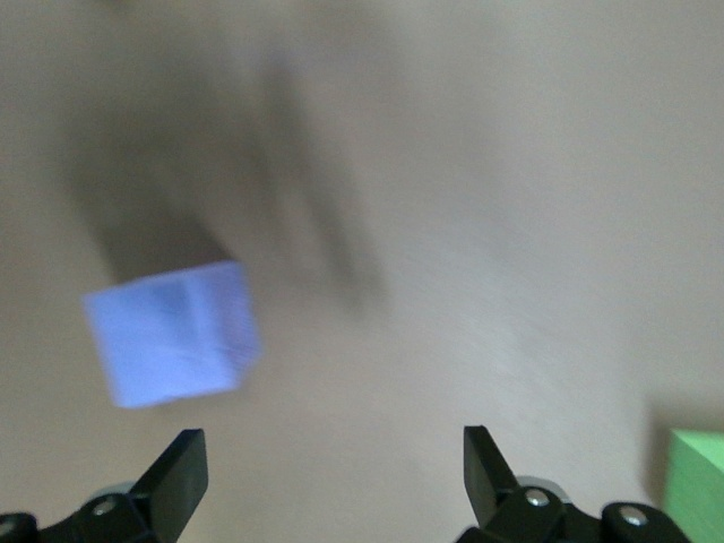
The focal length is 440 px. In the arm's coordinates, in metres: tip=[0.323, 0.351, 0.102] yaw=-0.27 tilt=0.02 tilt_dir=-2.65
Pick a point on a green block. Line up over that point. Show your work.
Green block: at (695, 477)
Where the gripper would land: (348, 346)
Offset right in the image ≈ 0.205 m
Offset up in the image ≈ -0.075 m
Image right, in the arm's axes = (cos(yaw), sin(yaw)) = (cos(-0.27), sin(-0.27)) = (0.964, -0.267)
Image up, in the arm's axes = (-sin(yaw), cos(yaw)) = (0.267, 0.964)
Move = offset right * image right + offset up * image up = 0.205 * (0.964, -0.267) + (-0.075) * (0.267, 0.964) = (0.178, -0.127) m
New position = tip + move = (0.323, 0.351) + (0.178, -0.127) = (0.501, 0.224) m
Distance to move = sqrt(0.178^2 + (-0.127)^2) = 0.219 m
Lined up already (within 0.02 m)? 0.219 >= 0.02, so no
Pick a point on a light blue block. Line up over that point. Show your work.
Light blue block: at (174, 333)
Where the gripper would land: (348, 346)
Offset right in the image ≈ -0.081 m
Offset up in the image ≈ 0.025 m
Image right, in the arm's axes = (cos(yaw), sin(yaw)) = (cos(-0.27), sin(-0.27)) = (0.964, -0.267)
Image up, in the arm's axes = (-sin(yaw), cos(yaw)) = (0.267, 0.964)
Move = offset right * image right + offset up * image up = -0.081 * (0.964, -0.267) + 0.025 * (0.267, 0.964) = (-0.071, 0.046) m
New position = tip + move = (0.323, 0.351) + (-0.071, 0.046) = (0.252, 0.397) m
Distance to move = sqrt((-0.071)^2 + 0.046^2) = 0.085 m
Lined up already (within 0.02 m)? 0.085 >= 0.02, so no
